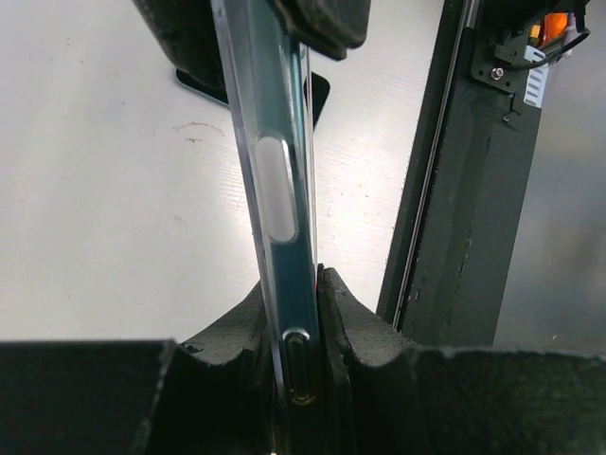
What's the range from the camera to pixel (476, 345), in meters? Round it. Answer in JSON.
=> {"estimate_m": 0.45}
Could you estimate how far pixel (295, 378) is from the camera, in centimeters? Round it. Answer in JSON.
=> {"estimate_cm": 9}
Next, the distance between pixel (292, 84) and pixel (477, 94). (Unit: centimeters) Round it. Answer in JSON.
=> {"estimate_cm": 45}
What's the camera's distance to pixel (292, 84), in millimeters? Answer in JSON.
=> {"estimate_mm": 65}
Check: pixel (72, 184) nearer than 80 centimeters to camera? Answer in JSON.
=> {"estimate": true}
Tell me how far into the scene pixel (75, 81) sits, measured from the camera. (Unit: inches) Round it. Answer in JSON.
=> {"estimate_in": 13}
